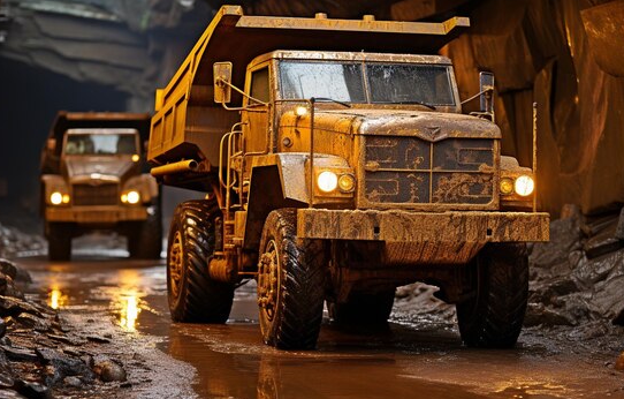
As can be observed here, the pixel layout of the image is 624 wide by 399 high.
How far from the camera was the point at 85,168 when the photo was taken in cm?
4167

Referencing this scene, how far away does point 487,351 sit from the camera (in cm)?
1774

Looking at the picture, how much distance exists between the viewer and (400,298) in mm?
27091

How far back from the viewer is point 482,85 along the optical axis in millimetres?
19343

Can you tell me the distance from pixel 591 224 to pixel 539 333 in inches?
181

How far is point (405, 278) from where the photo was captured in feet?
58.1

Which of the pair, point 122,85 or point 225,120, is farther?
point 122,85

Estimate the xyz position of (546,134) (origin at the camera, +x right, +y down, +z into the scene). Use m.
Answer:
(2.80, -0.78, 28.21)

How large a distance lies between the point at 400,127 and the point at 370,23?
3.30 meters

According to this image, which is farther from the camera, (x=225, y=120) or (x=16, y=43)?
(x=16, y=43)

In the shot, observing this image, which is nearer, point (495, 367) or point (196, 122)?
point (495, 367)

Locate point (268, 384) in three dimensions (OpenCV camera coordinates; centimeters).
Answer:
(-26, 112, 1433)

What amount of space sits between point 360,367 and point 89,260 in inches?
1134

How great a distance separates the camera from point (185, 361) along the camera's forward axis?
16.4 meters

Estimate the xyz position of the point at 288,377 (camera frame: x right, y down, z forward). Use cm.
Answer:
(-15, 112, 1485)

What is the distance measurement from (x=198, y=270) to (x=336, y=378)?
7.00 m

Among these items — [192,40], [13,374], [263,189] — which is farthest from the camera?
[192,40]

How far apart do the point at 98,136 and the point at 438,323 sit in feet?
69.2

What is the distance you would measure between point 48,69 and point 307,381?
6075 centimetres

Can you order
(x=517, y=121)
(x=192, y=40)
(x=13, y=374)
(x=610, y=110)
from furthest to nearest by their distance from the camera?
(x=192, y=40) > (x=517, y=121) > (x=610, y=110) > (x=13, y=374)

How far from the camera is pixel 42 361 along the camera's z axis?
15045 millimetres

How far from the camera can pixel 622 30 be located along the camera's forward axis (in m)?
20.6

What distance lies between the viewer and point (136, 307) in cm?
2510
